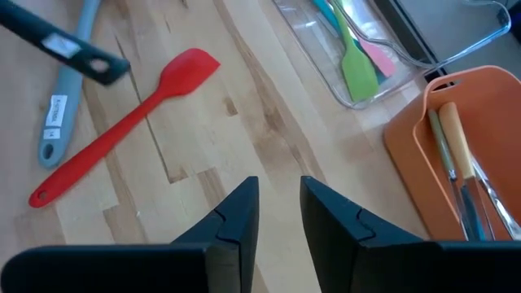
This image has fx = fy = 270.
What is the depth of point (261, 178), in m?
0.260
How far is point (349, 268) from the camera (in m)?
0.065
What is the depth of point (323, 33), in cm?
34.6
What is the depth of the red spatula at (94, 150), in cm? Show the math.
Physical size ≈ 20.7 cm
Edge pixels: (31, 205), (208, 54)
Size in the image = √((208 - 31)² + (205 - 54)²) = 233 px
Distance = focal length · physical size / size in the image = 270 · 20.7 / 233 = 24.0 cm
